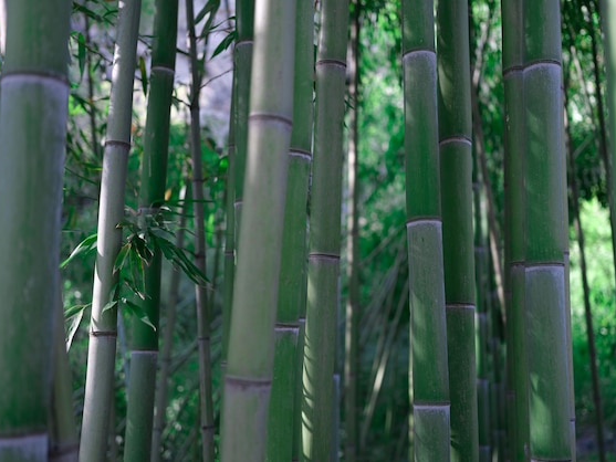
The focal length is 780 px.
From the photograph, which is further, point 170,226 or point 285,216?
point 170,226

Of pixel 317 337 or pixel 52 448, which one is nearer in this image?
pixel 52 448

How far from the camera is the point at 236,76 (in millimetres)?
1744

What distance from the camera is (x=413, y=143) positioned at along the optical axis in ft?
5.31

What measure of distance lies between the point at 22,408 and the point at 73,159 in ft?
7.45

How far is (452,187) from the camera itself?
1.76m

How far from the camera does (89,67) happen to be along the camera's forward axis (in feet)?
9.92

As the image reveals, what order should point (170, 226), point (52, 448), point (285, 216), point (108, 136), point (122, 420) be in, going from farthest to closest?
point (122, 420) > point (170, 226) > point (108, 136) > point (285, 216) > point (52, 448)

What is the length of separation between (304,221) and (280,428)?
0.36 m

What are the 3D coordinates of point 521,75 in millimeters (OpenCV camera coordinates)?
(488, -355, 1787)

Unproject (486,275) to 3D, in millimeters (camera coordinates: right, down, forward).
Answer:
(924, 232, 4057)

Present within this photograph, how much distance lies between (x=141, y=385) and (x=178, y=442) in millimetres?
3903

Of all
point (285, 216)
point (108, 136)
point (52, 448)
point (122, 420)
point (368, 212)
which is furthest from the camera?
point (368, 212)

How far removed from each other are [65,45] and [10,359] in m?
0.41

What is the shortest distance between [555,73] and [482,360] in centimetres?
203

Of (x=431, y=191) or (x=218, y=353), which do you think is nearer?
(x=431, y=191)

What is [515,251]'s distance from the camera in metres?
1.86

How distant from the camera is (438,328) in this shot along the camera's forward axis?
1.54 m

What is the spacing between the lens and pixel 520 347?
1928 mm

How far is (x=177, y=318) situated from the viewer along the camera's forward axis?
20.2 ft

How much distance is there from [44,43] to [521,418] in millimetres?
1373

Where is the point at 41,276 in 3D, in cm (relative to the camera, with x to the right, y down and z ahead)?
(-33, 6, 99)

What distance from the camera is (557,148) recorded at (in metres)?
1.42
